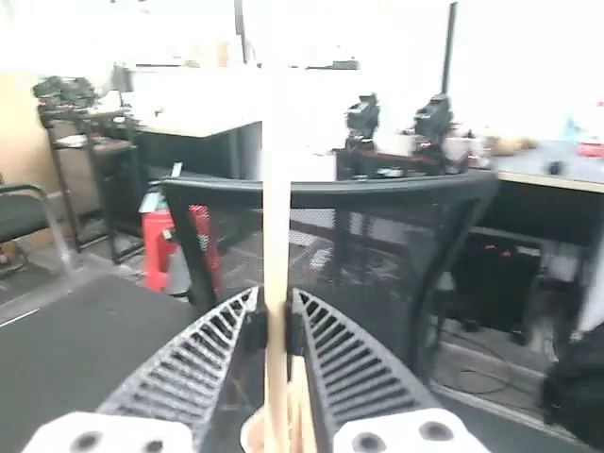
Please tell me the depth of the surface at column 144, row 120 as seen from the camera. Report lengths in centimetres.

227.1 centimetres

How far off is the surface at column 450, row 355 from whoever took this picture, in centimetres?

160.4 centimetres

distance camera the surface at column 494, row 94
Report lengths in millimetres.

1792 millimetres

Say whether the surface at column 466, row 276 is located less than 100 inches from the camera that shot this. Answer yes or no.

yes

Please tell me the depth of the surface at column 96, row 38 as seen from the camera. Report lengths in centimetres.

250.9 centimetres

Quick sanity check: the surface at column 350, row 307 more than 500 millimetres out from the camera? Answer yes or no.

yes

